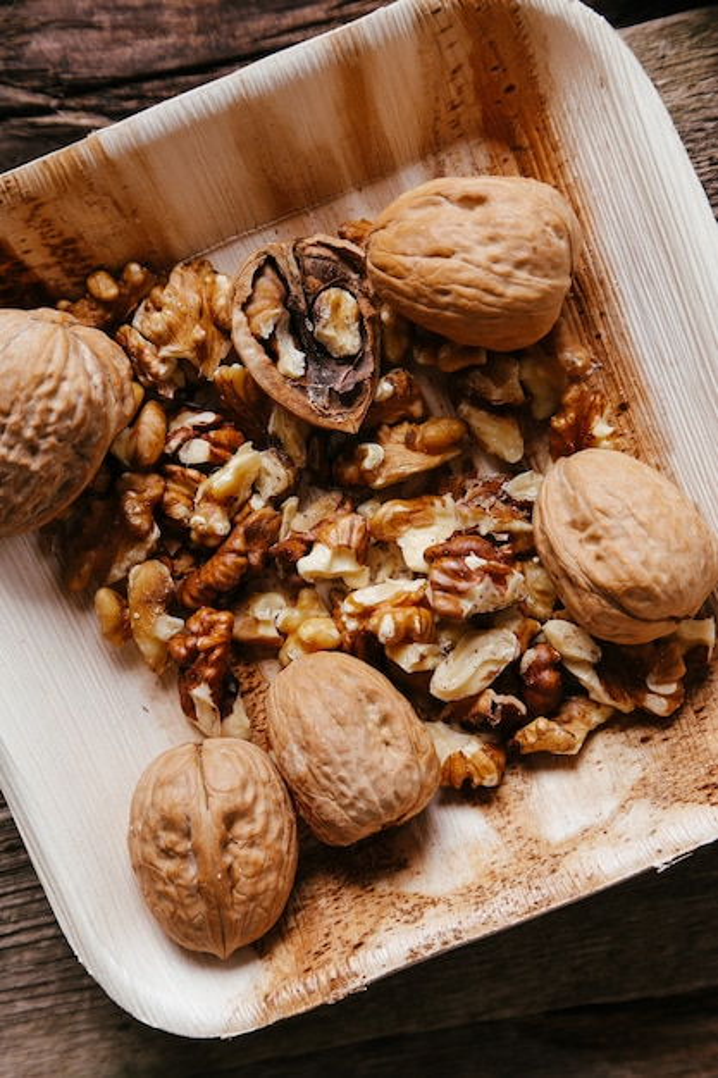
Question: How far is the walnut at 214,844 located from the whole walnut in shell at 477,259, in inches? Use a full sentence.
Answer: Taking depth into account, the walnut at 214,844 and the whole walnut in shell at 477,259 are 4.8 inches apart.

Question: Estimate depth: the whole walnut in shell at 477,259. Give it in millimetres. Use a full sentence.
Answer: Along the camera's viewing axis, the whole walnut in shell at 477,259 is 324 millimetres out.

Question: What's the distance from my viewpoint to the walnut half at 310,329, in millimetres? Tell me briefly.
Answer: The depth of the walnut half at 310,329 is 342 millimetres.

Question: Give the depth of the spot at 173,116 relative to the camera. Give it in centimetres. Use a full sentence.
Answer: The spot at 173,116 has a depth from the camera of 33.1 centimetres.

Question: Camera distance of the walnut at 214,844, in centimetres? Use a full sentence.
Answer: Relative to the camera, the walnut at 214,844 sits at a depth of 32.3 centimetres.

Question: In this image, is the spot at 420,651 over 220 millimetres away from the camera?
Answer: yes

